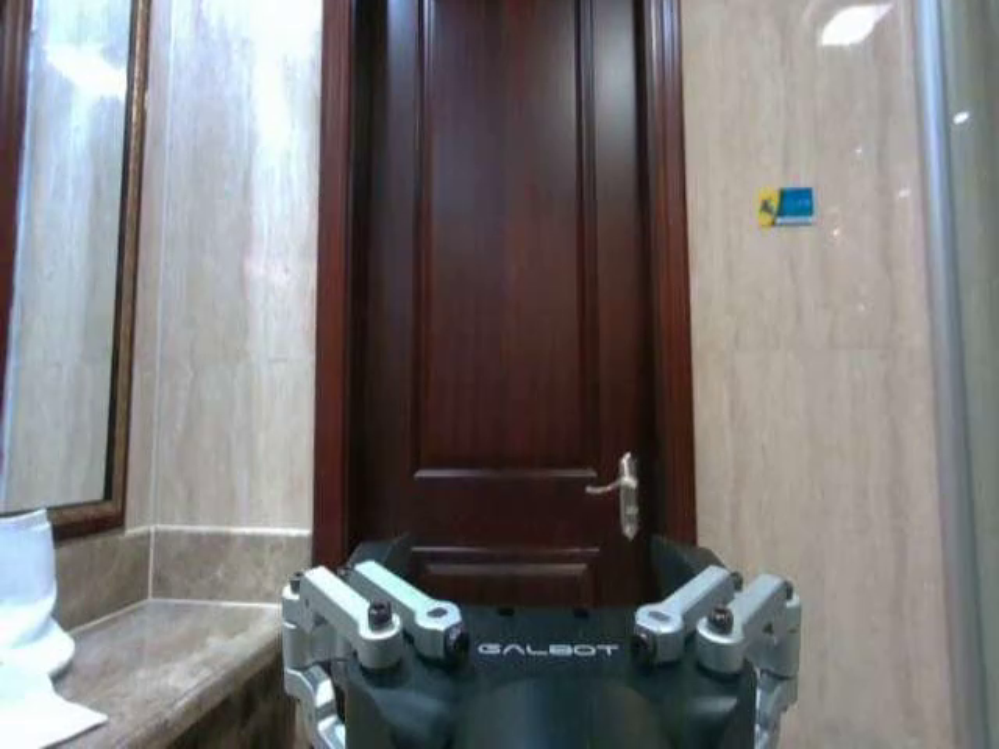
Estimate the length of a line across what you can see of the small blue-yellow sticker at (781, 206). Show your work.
Real span: about 11.5 cm
Edge pixels: (759, 208), (813, 205)
Span in pixels = sqrt((813 - 759)^2 + (208 - 205)^2) = 54 px
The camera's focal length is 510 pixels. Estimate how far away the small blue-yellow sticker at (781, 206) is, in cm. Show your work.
Depth = focal length * real span / span in pixels = 510 * 11.5 / 54 = 108.6 cm
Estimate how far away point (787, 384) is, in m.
1.056
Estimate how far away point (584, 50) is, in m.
1.241
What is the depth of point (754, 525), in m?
1.036
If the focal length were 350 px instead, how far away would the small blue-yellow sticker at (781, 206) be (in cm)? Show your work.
Depth = focal length * real span / span in pixels = 350 * 11.5 / 54 = 74.5 cm
